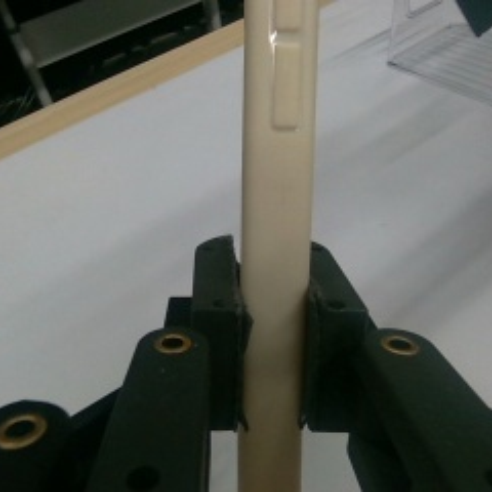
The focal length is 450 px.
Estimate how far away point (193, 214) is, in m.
0.28
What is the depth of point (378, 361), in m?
0.07
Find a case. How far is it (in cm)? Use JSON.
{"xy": [279, 206], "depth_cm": 7.9}
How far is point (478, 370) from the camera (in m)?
0.19
